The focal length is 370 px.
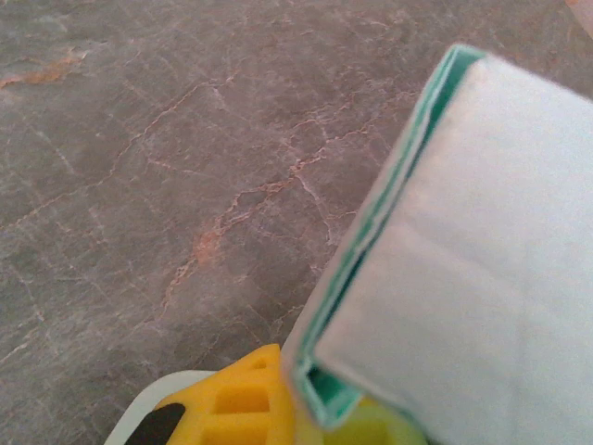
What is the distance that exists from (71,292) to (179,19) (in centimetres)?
15.1

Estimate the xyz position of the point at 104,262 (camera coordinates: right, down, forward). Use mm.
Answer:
(-71, 15, 137)

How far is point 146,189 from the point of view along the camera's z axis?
0.507 feet

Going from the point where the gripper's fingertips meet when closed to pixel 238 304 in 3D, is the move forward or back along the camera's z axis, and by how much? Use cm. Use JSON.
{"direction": "forward", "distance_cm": 5.9}

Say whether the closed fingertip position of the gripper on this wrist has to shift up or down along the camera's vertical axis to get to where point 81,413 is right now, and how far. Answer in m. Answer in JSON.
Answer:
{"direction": "down", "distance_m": 0.028}

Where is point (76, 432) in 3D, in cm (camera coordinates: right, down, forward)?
(-6.9, 6.7, 11.6)

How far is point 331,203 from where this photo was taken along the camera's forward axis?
0.631 ft

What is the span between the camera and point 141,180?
0.15 m

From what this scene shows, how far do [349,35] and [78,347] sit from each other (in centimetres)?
24.4

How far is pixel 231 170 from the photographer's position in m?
0.17

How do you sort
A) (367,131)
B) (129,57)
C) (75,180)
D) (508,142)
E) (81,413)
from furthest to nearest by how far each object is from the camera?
(367,131)
(129,57)
(75,180)
(81,413)
(508,142)

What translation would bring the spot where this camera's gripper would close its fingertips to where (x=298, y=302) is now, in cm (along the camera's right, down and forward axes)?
(0.2, 0.1, 7.1)

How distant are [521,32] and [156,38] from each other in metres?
0.38

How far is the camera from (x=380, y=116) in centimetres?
23.4

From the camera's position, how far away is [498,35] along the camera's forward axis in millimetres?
351

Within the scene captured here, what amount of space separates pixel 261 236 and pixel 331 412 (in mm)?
112

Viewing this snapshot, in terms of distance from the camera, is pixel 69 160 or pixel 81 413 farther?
pixel 69 160

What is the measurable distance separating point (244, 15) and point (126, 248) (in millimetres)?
158

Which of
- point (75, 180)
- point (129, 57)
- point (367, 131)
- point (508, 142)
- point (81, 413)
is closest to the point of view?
point (508, 142)

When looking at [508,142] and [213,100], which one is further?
[213,100]

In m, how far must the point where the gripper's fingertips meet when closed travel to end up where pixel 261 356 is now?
0.01

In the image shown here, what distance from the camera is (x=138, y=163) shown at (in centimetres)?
15.7

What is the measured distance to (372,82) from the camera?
9.59 inches

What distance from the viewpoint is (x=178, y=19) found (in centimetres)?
19.5

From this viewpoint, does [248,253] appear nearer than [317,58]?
Yes

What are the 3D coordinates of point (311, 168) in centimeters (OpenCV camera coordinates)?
(1.1, -2.9, 19.5)

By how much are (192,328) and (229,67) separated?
0.452ft
